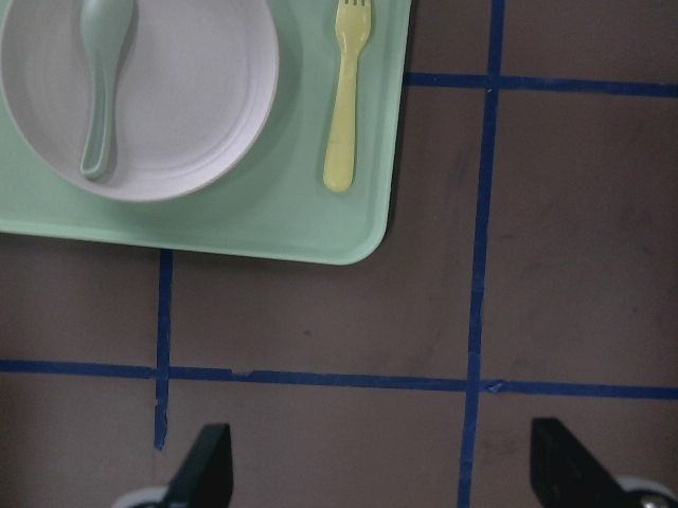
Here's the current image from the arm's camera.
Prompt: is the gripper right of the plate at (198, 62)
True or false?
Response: True.

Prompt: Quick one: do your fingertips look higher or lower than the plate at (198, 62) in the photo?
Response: The fingertips are lower in the photo.

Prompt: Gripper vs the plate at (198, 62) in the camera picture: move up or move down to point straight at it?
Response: Up, in its own frame.

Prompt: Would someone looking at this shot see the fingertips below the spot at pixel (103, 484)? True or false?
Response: False.

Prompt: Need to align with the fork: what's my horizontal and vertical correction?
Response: 1 millimetre to the left and 204 millimetres up, roughly.

